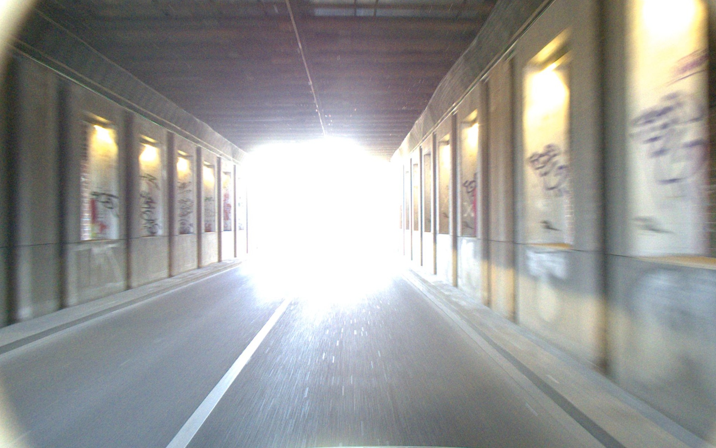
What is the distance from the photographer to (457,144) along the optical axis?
13930 millimetres

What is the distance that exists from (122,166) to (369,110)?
7.33 metres

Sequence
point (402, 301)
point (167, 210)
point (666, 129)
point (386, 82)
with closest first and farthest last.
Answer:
point (666, 129), point (402, 301), point (386, 82), point (167, 210)

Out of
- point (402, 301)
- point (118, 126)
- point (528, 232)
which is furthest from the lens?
point (118, 126)

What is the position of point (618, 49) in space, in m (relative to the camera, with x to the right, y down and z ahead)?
(2.33, -1.49, 5.44)

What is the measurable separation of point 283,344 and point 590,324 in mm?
3647

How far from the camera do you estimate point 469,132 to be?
1298 cm

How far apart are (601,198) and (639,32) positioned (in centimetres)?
167

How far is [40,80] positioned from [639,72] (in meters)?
8.53

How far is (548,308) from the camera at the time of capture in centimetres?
740

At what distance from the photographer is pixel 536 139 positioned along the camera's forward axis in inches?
326

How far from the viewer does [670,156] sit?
5.14m

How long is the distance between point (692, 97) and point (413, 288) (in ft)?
32.7

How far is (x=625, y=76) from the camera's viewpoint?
5.28m

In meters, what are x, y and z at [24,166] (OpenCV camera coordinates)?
(-5.00, -0.83, 9.20)

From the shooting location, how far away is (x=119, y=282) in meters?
12.8

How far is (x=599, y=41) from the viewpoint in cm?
614

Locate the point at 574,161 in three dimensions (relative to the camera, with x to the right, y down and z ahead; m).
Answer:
(2.31, -0.63, 6.48)

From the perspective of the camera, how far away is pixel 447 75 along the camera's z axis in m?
13.4

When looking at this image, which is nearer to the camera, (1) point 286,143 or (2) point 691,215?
(2) point 691,215

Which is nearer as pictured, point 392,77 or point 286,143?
point 392,77

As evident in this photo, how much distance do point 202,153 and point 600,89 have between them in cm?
1604

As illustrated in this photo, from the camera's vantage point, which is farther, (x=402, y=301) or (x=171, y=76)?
(x=171, y=76)
